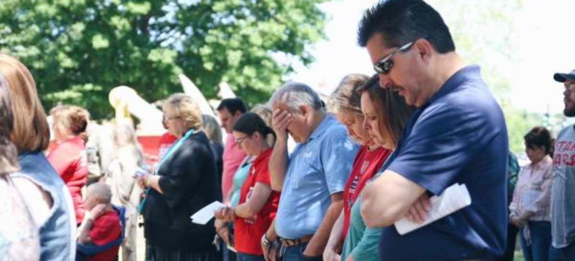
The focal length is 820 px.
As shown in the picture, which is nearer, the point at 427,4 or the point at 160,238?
the point at 427,4

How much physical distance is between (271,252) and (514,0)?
28.6 meters

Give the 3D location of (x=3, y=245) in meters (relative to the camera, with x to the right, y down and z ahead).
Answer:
(-0.83, 0.34, 2.40)

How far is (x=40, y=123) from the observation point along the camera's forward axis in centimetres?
286

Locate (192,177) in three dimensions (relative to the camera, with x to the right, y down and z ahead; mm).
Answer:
(-790, 394, 6820)

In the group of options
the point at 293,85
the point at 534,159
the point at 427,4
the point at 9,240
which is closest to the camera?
the point at 9,240

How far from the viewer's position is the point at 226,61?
25688 mm

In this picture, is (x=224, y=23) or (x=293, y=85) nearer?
(x=293, y=85)

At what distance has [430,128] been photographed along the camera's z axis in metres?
2.68

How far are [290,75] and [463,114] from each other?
2524 centimetres

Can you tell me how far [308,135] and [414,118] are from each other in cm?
227

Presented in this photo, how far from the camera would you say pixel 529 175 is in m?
8.63

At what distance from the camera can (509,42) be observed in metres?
31.9

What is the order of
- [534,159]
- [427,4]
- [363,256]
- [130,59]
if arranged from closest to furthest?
[427,4]
[363,256]
[534,159]
[130,59]

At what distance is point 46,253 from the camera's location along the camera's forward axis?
275 centimetres

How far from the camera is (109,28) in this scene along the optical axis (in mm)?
25453

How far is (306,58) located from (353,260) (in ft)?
80.2

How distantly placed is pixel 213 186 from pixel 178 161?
42 cm

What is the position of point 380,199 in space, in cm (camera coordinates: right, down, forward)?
(30, 23, 269)

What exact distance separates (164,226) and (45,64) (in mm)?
19173

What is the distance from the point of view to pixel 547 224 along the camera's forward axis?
7879 millimetres

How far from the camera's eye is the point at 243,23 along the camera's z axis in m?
25.8

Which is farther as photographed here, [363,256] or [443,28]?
[363,256]
